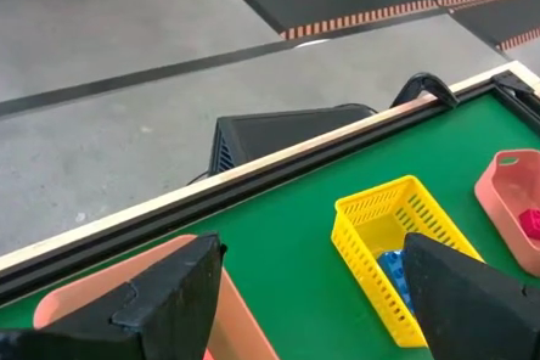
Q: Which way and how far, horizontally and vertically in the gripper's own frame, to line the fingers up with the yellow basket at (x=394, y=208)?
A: 124 millimetres to the right and 133 millimetres down
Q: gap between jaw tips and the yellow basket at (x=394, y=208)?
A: 373 millimetres
